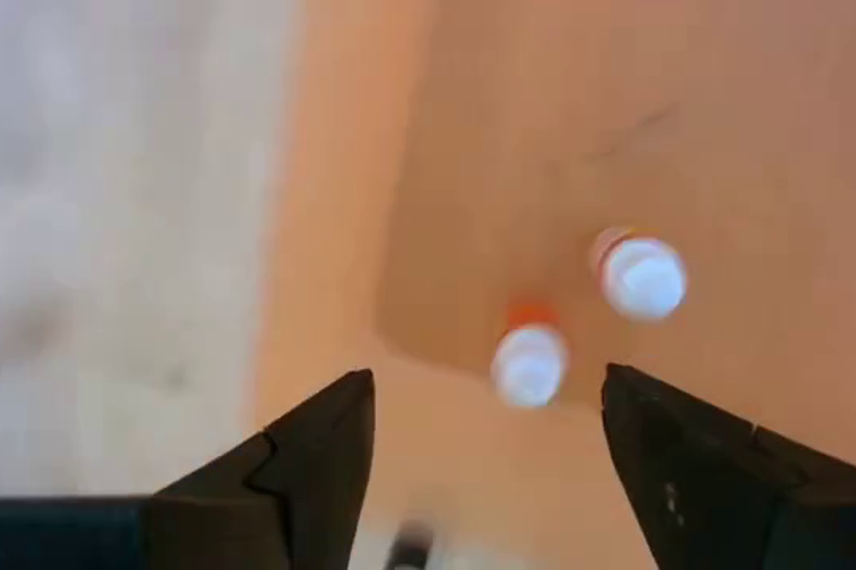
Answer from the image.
The lateral offset of the white cap near (x=530, y=363) from the gripper fingertips is 1.3 cm right.
For the fingertips to be even with the white cap near (x=530, y=363), the arm must advance 1.7 cm.
